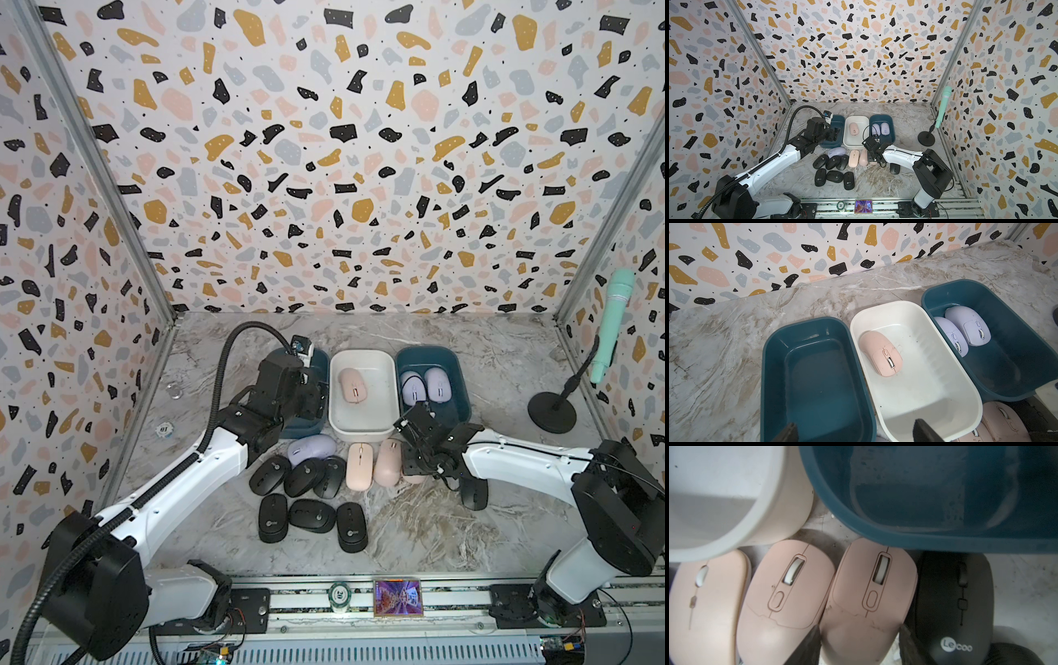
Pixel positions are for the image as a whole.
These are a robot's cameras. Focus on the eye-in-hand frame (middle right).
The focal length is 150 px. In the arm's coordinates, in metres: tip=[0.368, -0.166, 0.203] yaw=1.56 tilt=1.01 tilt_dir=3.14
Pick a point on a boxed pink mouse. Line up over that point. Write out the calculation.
Boxed pink mouse: pixel (881, 353)
Spot straight below the gripper: (854, 435)
Gap right in the picture ≈ 0.056 m
Gap up in the picture ≈ 0.131 m
Picture right, in the arm's axes = (cos(yaw), sin(yaw)) = (cos(1.56), sin(1.56)) = (0.011, 1.000)
Picture up, in the arm's axes = (-sin(yaw), cos(yaw)) = (-1.000, 0.011)
Move = gap right · picture right + gap up · picture up = 0.056 · (0.011, 1.000) + 0.131 · (-1.000, 0.011) = (-0.130, 0.057) m
Goal = tip + move = (0.368, -0.166) + (-0.130, 0.057) = (0.238, -0.109) m
Length of the move = √((-0.130)² + 0.057²) = 0.142 m
Already lined up (within 0.02 m)? 0.142 ≥ 0.02, so no
